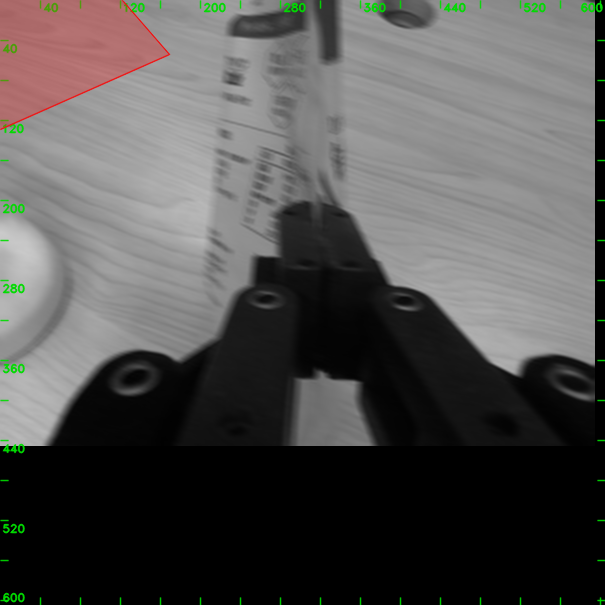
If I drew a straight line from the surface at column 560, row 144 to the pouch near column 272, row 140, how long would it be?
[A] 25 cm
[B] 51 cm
A
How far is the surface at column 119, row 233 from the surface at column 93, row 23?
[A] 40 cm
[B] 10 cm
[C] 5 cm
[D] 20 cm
D
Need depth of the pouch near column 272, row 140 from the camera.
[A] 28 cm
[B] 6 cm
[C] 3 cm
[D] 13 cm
D
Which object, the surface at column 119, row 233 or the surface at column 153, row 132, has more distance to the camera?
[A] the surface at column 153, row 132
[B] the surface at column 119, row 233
A
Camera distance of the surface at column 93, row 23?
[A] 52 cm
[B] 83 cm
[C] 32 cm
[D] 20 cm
C
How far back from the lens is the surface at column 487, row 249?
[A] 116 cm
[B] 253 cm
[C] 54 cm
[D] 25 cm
D
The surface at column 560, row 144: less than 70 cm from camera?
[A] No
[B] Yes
B
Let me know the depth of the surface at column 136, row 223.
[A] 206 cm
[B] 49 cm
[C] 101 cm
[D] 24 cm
D
